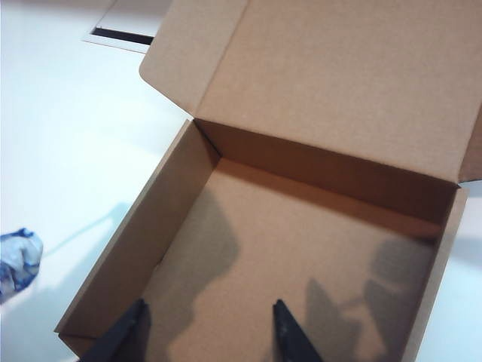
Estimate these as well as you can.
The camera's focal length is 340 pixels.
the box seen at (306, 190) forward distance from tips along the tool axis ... 18 centimeters.
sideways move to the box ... 6 centimeters right.
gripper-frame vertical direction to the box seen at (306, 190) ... Down.
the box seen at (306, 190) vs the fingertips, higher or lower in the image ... Higher.
